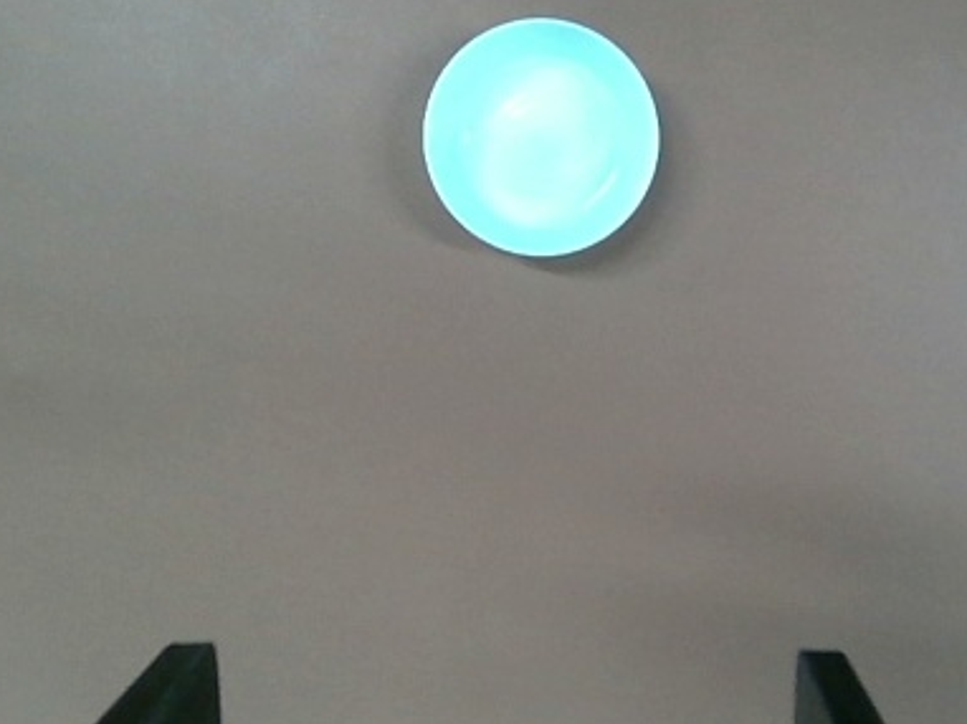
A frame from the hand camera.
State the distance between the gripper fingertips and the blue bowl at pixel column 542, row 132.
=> Distance is 40.0 cm.
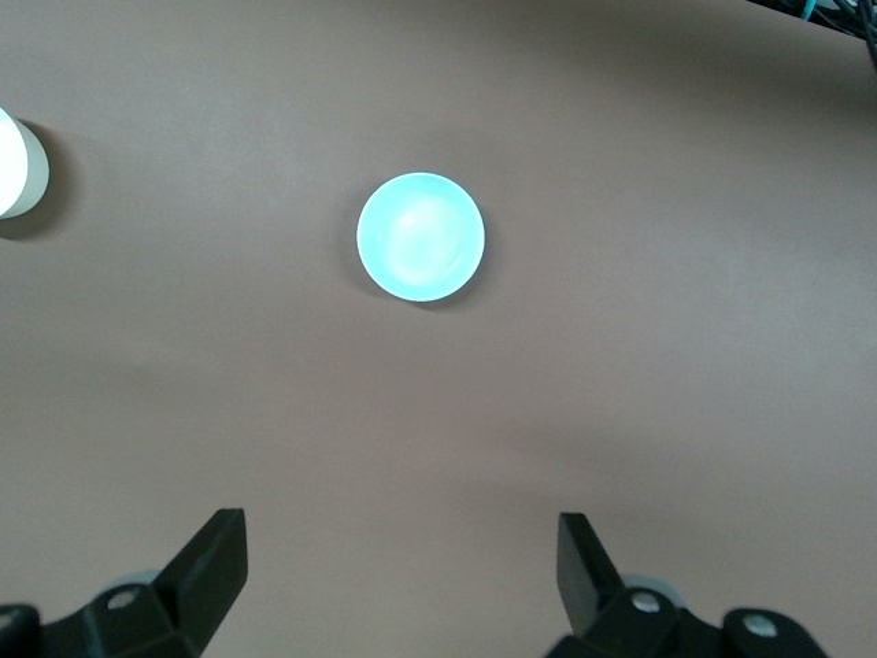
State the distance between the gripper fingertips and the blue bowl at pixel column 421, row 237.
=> Distance is 39.9 cm.
